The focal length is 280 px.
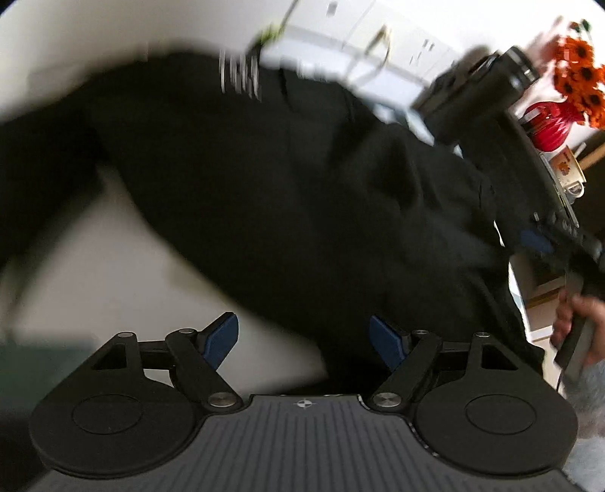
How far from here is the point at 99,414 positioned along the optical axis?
4.5 cm

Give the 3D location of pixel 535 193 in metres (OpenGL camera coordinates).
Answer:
(0.522, 0.140, -0.462)

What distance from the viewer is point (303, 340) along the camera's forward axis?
19.8cm

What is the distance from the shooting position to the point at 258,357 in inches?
7.05

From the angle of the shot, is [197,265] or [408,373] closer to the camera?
[408,373]

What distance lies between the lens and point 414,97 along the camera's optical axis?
1.543 feet

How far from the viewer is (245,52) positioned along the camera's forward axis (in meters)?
0.283

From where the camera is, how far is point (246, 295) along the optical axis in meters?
0.191

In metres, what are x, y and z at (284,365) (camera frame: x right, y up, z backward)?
(-0.013, -0.076, -0.184)

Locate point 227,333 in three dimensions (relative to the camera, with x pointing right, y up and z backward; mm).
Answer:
(-33, -34, -118)

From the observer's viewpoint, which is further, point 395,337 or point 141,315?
point 141,315

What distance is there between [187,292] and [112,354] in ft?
0.327

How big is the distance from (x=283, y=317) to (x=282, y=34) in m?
0.332

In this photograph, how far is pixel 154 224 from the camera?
179 millimetres

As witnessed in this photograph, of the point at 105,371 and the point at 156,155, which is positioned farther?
the point at 156,155

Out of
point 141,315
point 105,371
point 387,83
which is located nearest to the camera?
point 105,371

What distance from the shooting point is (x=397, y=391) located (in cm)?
6.4

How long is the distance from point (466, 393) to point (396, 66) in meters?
0.492

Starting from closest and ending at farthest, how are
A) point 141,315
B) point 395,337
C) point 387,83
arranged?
point 395,337, point 141,315, point 387,83

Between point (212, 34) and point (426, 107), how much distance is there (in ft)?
1.463

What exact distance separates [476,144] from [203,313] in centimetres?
65.5

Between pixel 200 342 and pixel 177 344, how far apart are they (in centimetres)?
1.1

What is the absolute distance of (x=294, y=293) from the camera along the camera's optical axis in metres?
0.202
